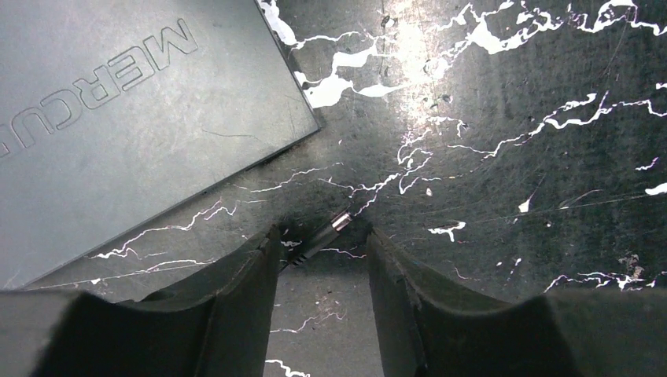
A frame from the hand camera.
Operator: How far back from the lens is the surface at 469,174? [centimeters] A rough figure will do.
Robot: 15
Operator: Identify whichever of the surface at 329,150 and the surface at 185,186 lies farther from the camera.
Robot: surface at 329,150
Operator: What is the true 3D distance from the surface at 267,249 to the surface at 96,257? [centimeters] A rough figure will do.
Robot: 10
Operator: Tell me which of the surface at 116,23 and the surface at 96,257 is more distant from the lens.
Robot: surface at 96,257
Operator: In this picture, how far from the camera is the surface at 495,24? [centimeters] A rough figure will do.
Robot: 13
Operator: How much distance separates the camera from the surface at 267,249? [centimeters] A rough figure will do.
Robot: 12
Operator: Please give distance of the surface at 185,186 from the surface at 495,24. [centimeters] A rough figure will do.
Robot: 14
